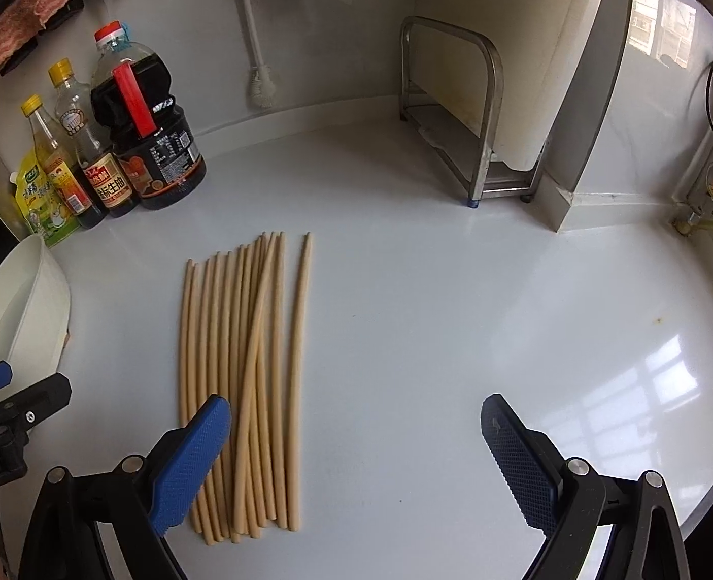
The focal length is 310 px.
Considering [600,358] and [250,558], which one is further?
[600,358]

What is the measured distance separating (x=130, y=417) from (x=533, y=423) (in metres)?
0.31

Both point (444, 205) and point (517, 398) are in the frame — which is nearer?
point (517, 398)

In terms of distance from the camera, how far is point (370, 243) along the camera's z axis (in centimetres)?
27.2

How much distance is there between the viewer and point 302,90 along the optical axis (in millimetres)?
358

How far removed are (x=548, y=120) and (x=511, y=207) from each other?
0.416ft

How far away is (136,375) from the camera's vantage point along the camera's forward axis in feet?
0.69

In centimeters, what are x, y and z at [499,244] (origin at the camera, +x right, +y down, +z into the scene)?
(13.1, -4.4, 26.4)

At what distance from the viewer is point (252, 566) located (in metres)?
0.13

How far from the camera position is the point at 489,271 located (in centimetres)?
24.7

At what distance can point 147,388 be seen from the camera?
20.3cm

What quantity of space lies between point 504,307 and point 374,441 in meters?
0.14

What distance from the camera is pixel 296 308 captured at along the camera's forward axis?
0.23 metres

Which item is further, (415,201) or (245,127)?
(245,127)

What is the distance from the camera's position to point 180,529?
0.461 feet

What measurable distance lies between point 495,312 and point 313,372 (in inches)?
5.66

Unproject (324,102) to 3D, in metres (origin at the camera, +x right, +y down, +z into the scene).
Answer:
(-0.044, -0.264, 0.380)

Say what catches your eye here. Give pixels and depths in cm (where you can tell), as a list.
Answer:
- chopsticks (248, 369): 19.9 cm
- basin (50, 298)
- metal rack (486, 100): 20.1 cm
